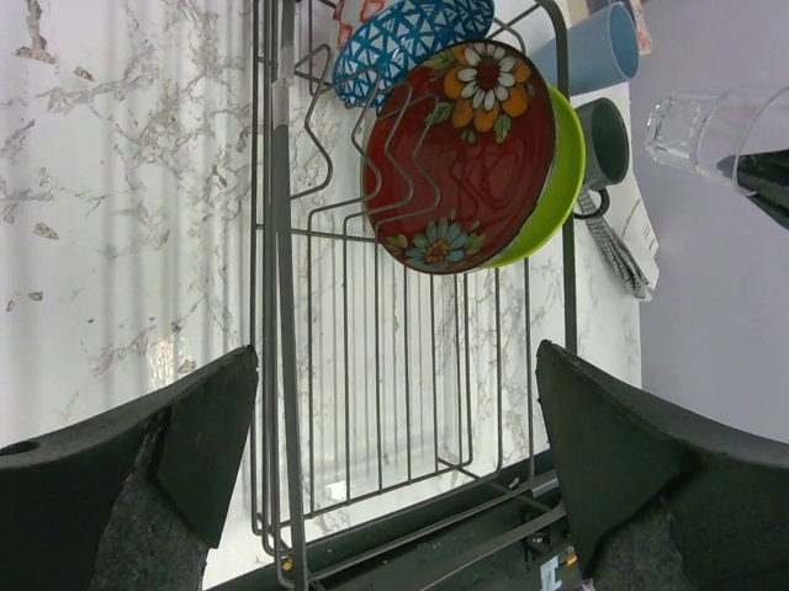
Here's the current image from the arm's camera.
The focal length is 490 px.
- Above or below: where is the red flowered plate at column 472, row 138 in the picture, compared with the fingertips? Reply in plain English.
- In the picture, the red flowered plate at column 472, row 138 is above the fingertips.
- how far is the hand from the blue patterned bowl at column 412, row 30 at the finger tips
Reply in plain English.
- I estimate 25.1 cm.
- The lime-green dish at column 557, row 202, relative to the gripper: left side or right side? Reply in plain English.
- Right, as far as I can tell.
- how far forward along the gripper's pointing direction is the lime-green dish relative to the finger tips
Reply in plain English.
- About 18.9 cm, forward only.
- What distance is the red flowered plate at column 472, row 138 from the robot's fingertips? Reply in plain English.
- 22.6 cm in a straight line.
